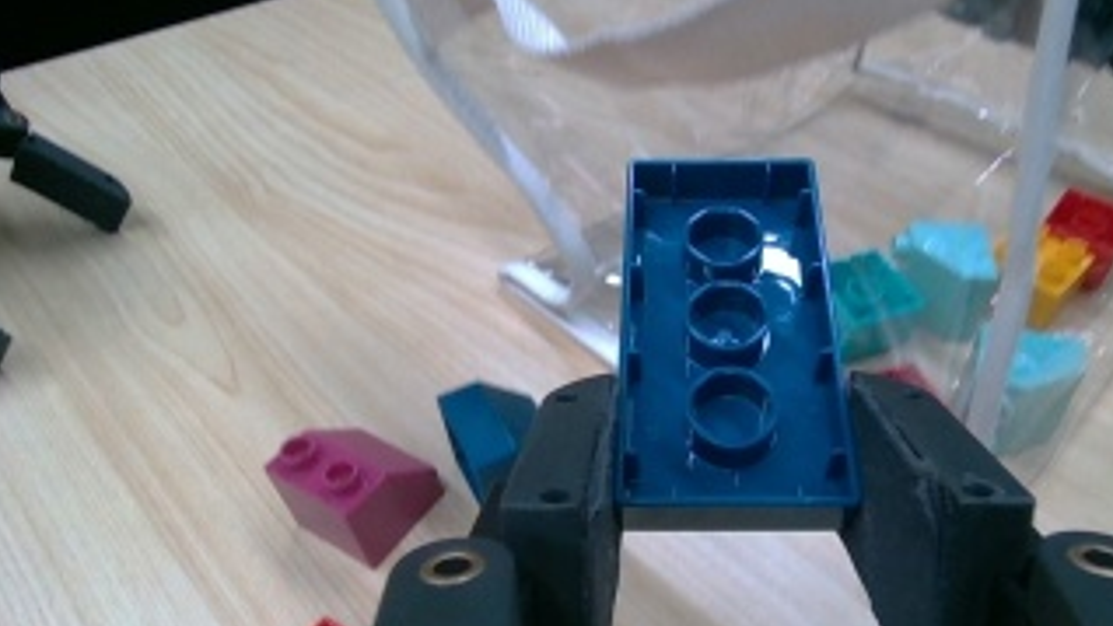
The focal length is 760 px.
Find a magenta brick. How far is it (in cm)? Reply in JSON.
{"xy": [355, 487], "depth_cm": 20.3}
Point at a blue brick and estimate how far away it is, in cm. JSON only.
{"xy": [736, 459], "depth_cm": 9.4}
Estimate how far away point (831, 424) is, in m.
0.098
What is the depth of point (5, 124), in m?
0.293
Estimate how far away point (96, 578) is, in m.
0.216
